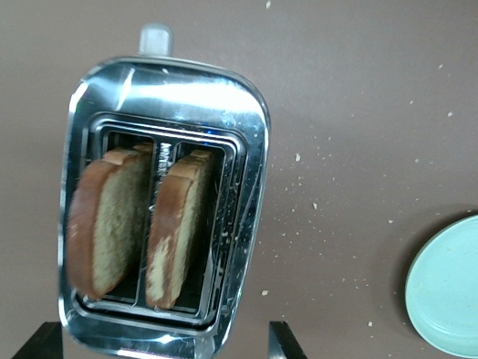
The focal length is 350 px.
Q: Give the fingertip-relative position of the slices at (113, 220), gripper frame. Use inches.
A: 1.7 to the left, 1.4 up, 3.6 forward
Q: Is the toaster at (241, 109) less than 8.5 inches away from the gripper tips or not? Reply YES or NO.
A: YES
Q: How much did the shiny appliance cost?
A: I can't tell its price from the photo.
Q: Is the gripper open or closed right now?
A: It looks open.
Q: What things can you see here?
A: I can see a shiny metal toaster holding two slices of bread, part of a pale green plate, scattered crumbs on a brown surface, and the dark tips of the gripper.
